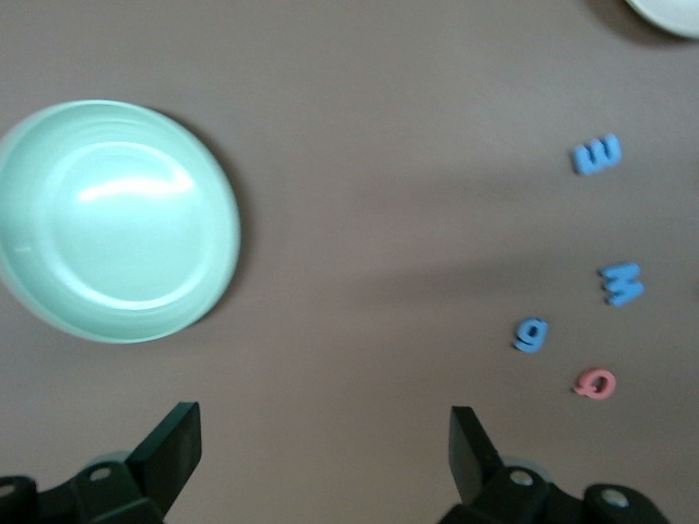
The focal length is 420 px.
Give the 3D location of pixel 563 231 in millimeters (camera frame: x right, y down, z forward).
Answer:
(195, -32, 392)

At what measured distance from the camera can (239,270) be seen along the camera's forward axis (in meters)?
0.38

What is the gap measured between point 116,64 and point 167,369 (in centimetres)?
26.9

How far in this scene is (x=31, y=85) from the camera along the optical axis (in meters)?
0.34

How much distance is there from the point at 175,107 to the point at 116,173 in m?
0.07

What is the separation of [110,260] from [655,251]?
0.50 meters

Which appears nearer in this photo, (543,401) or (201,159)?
(201,159)

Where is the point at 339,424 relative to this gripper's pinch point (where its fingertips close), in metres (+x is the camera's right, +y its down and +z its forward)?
(-0.003, 0.095, 0.258)

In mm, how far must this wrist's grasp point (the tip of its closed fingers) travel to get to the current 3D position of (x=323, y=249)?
232

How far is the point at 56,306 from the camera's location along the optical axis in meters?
0.36

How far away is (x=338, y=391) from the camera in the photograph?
41.4cm

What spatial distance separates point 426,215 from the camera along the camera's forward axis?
381 millimetres

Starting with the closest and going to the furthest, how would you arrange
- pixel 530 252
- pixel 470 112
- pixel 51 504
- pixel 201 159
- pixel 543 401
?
pixel 51 504 < pixel 201 159 < pixel 470 112 < pixel 530 252 < pixel 543 401

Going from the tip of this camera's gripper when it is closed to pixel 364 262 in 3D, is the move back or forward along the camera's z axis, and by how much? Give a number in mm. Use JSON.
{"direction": "forward", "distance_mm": 223}

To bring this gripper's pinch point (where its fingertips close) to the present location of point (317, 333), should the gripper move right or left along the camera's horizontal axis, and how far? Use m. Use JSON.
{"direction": "left", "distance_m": 0.023}

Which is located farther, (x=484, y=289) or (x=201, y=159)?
(x=484, y=289)

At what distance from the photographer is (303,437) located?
423 millimetres

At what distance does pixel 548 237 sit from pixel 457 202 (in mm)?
94

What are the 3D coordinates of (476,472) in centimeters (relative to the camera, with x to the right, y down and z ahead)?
(3.4, 5.7, 11.6)

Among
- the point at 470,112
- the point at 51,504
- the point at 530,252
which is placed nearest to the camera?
the point at 51,504

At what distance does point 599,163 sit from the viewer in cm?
37.2

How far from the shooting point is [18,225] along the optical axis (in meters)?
0.35

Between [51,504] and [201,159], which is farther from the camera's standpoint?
[201,159]

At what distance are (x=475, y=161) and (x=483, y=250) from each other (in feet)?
0.27

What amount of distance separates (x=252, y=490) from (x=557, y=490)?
0.40 metres

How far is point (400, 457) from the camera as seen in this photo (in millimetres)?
434

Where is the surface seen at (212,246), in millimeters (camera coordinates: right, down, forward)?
(-122, -18, 366)
